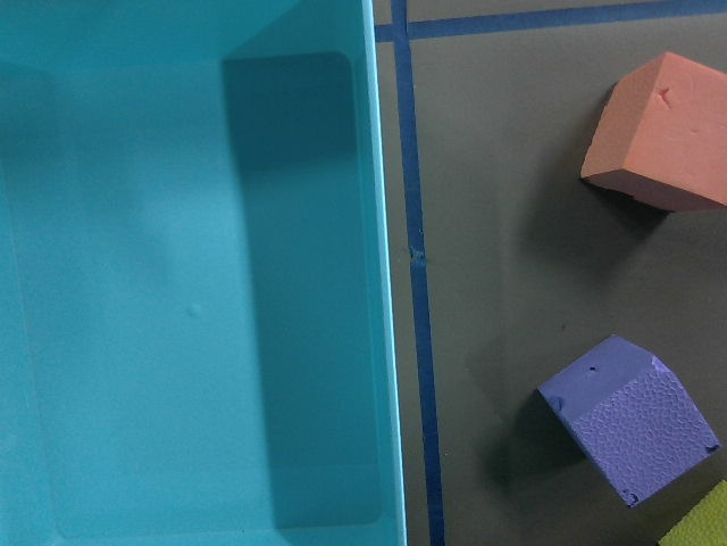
* **estimated 3D distance, the point at 423,276 to the point at 7,43:** 26cm
* **lens-to-point at 267,113 distance:** 32cm
* **estimated depth of the point at 7,43:** 28cm
* **Distance (the point at 267,113, the point at 297,331):** 14cm
* **camera range to the point at 297,331:** 34cm
